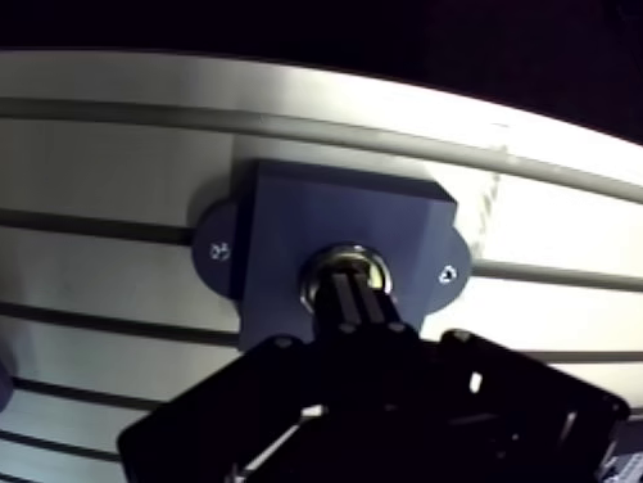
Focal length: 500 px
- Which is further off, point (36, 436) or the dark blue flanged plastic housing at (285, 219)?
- point (36, 436)
